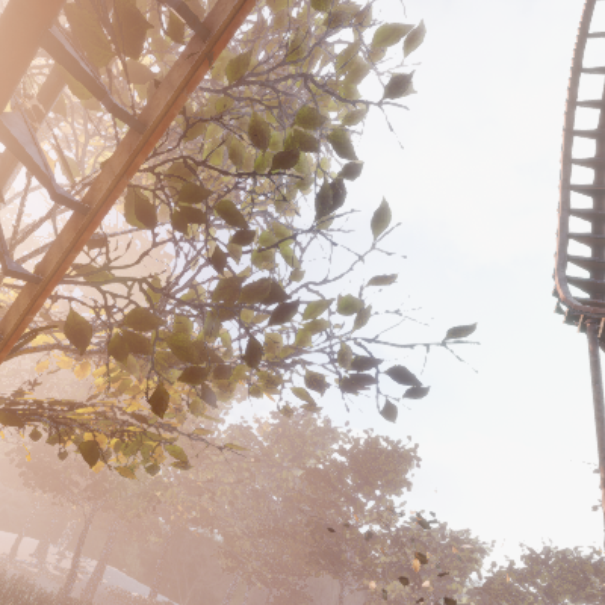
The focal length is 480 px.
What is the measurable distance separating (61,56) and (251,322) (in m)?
6.18

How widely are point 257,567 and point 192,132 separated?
2968 inches

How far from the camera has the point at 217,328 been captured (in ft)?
25.0

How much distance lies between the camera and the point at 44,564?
68098 millimetres

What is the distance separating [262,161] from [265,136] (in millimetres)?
1404

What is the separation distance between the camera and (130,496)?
45.0m

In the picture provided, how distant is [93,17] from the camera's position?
15.4 feet

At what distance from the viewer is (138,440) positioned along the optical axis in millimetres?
11458

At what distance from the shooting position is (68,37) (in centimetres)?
505

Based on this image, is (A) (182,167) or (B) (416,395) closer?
(A) (182,167)

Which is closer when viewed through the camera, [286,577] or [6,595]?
[6,595]

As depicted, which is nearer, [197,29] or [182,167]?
[197,29]

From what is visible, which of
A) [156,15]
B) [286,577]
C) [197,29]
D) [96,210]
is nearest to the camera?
[197,29]

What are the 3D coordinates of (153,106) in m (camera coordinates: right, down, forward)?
(-1.34, -1.70, 4.37)

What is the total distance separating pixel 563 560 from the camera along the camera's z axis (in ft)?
176

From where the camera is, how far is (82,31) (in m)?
4.80

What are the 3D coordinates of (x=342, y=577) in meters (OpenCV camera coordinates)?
(4.48, 32.19, 53.96)

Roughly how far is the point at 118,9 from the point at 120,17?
0.19 feet

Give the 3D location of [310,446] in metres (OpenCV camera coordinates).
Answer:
(1.00, 24.00, 77.60)

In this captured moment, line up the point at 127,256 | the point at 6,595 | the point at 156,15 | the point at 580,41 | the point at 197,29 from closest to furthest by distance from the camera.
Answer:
the point at 197,29 < the point at 156,15 < the point at 580,41 < the point at 6,595 < the point at 127,256

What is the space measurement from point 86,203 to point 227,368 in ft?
15.1

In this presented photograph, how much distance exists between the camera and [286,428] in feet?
246

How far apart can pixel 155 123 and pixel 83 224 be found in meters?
1.16
